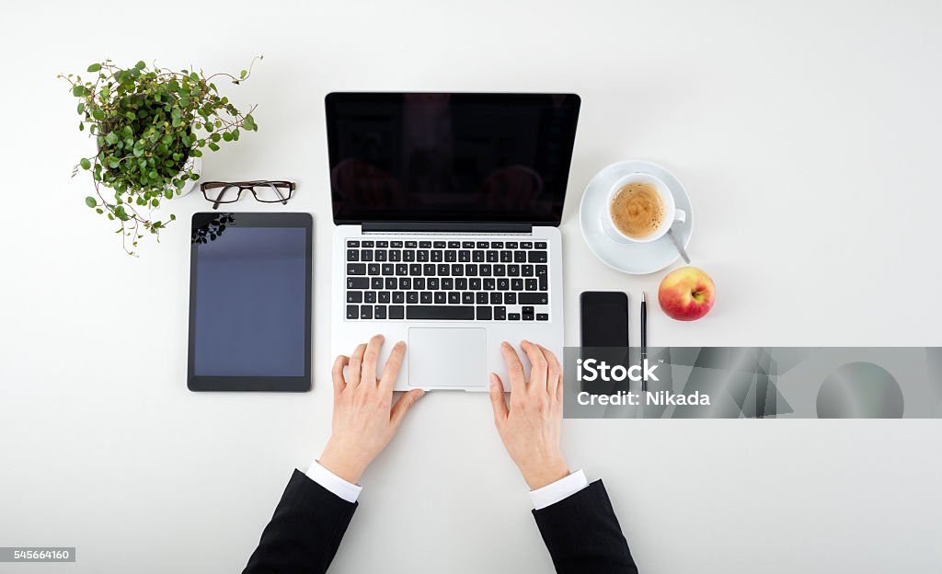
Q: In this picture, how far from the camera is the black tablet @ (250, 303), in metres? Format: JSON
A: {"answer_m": 0.891}
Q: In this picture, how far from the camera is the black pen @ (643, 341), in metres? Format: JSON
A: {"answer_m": 0.904}
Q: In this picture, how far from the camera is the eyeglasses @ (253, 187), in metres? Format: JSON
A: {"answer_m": 0.918}
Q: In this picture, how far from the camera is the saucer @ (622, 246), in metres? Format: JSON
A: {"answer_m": 0.911}
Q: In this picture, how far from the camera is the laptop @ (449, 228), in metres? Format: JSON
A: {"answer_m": 0.900}
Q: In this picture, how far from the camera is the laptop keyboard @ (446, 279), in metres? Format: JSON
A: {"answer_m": 0.896}
